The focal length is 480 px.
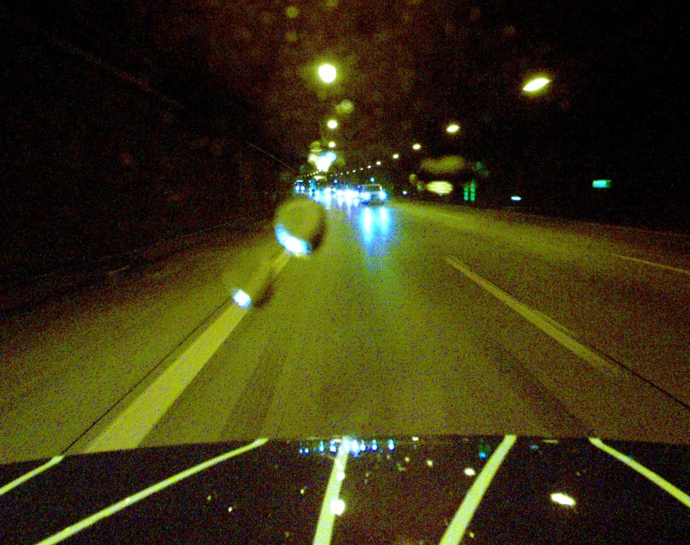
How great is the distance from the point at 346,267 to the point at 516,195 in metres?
22.4

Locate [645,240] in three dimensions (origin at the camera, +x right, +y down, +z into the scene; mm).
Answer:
(8354, -877, 13383)

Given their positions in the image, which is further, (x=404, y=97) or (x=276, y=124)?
(x=276, y=124)

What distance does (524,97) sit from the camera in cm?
1670

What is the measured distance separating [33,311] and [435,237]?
38.2 feet

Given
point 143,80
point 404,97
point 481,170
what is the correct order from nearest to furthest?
point 143,80
point 404,97
point 481,170

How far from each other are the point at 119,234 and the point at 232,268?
2.83m

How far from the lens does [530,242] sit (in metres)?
13.7

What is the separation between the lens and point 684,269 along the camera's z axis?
9.01m

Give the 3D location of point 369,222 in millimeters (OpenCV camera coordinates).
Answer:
(1209, -2482, 23770)

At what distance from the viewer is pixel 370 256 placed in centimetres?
1190

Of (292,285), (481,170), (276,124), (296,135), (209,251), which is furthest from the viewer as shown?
(481,170)

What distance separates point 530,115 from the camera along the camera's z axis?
21.1 m

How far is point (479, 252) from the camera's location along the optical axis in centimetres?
1212

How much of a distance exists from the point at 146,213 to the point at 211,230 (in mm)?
6349

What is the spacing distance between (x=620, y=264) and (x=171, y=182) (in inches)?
466

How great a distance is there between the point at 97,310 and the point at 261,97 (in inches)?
480

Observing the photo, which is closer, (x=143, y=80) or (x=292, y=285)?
(x=292, y=285)

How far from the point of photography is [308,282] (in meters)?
8.95

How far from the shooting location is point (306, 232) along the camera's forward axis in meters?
18.9

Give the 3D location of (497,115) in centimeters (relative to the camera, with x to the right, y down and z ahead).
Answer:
(698, -711, 2116)

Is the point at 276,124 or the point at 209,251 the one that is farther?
the point at 276,124

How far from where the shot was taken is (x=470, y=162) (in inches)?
1535
